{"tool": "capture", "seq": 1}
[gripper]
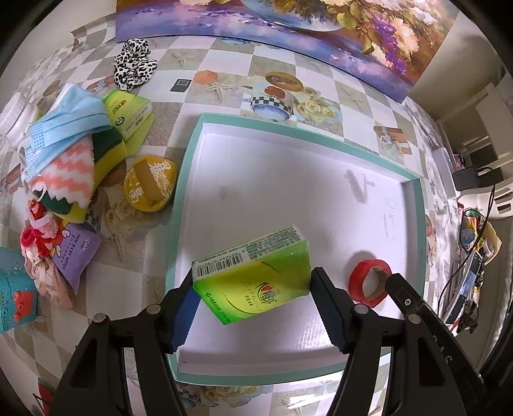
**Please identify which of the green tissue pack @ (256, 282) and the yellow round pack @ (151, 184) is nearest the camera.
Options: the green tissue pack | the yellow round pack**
the green tissue pack

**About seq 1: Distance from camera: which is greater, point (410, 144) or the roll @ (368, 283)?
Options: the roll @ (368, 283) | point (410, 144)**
point (410, 144)

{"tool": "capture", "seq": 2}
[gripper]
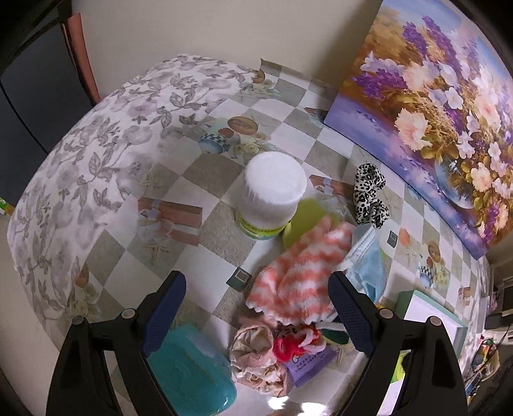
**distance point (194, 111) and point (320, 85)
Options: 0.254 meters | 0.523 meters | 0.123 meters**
0.254 meters

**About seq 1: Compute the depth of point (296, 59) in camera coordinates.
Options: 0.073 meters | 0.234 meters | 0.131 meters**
0.234 meters

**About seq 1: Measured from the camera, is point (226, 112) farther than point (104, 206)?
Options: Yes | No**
Yes

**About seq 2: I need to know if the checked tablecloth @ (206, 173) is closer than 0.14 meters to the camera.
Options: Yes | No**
No

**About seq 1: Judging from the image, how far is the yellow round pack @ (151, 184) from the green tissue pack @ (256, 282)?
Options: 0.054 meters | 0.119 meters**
0.119 meters

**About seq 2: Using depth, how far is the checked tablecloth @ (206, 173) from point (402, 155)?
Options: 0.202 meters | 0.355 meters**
0.355 meters

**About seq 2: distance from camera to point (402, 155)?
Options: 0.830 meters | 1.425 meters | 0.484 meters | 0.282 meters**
0.282 meters

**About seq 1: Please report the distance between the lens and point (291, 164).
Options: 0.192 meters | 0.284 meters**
0.192 meters

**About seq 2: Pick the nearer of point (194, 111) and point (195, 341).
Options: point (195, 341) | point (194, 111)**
point (195, 341)

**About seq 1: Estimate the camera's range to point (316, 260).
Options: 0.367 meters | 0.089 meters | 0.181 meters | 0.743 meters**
0.181 meters

